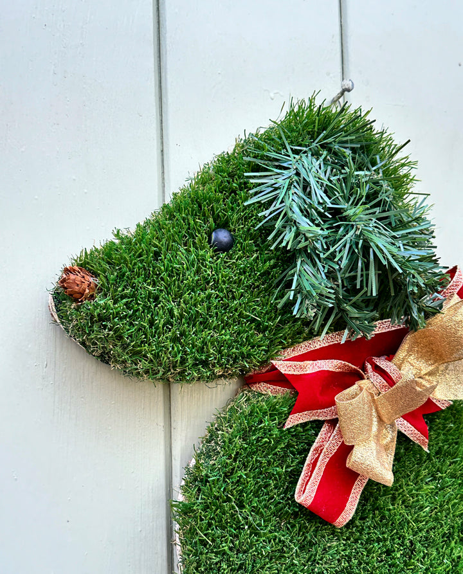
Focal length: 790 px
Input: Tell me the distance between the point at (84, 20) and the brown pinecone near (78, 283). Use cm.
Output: 28.5 centimetres
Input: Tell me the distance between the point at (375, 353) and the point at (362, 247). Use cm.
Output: 12.8 centimetres
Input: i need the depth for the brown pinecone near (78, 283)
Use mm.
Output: 739 millimetres
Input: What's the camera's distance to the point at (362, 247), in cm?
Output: 78.0 centimetres
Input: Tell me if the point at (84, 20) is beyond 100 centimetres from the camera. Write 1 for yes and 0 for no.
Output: 0
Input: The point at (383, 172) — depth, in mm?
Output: 826 millimetres
